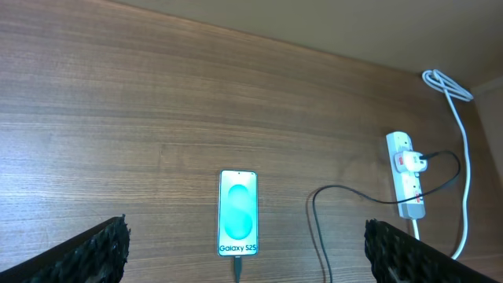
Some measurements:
jaw tip to the phone distance (meters) ... 0.371
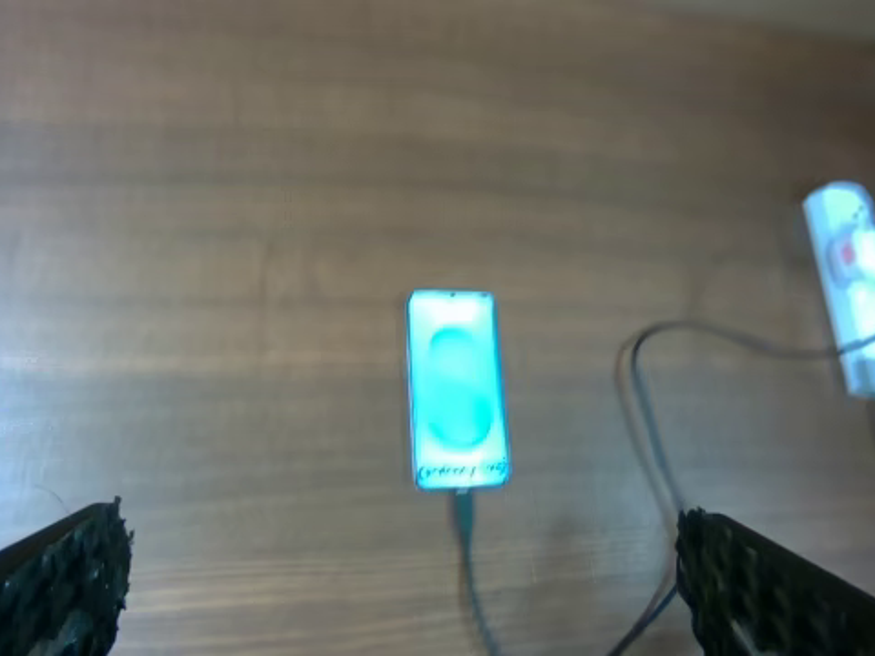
jaw tip to the phone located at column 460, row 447 distance (meters) ... 0.342
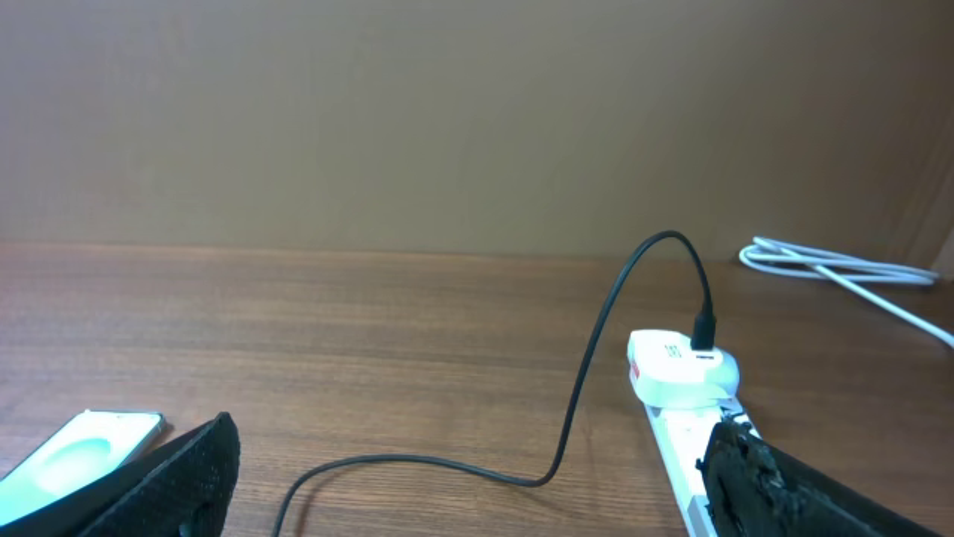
jaw tip to the phone distance (meters) ... 0.358
